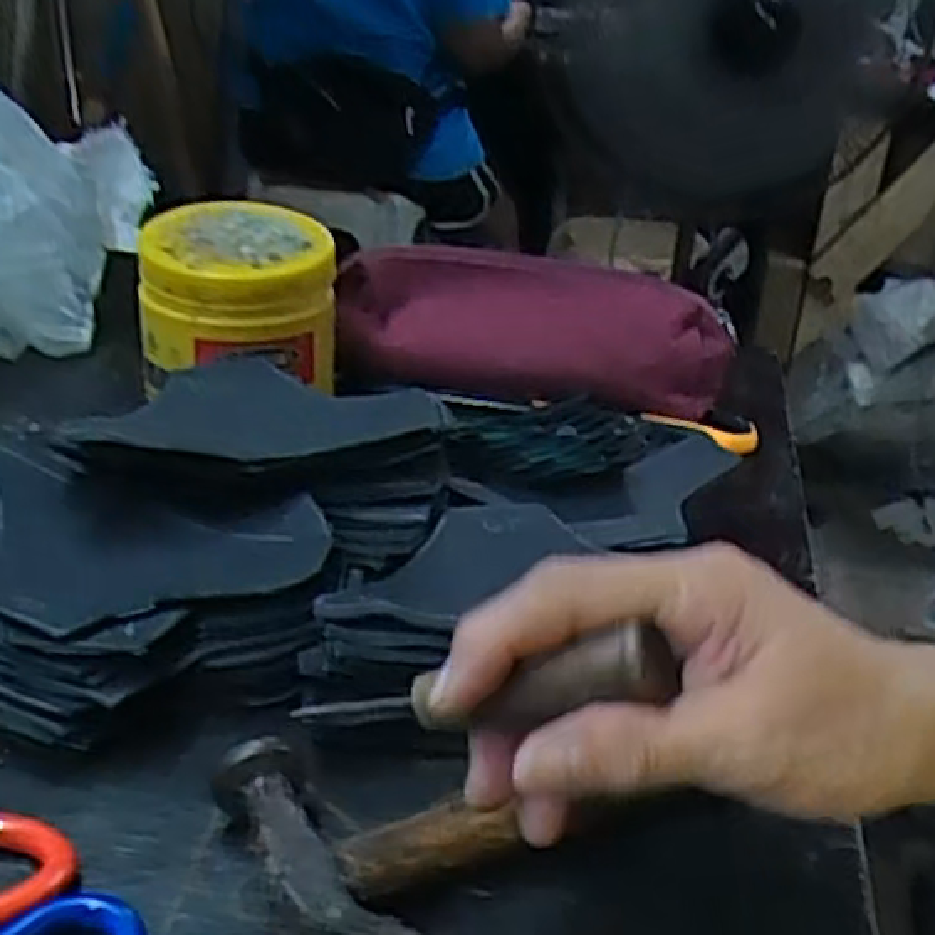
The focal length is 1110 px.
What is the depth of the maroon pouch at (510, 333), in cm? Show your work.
Endpoints: (335, 297), (735, 353)
Physical size: about 23.5 cm
Apparent size = sqrt((735 - 335)^2 + (353 - 297)^2) = 404 px
Depth = focal length * physical size / apparent size = 1110 * 23.5 / 404 = 64.6 cm
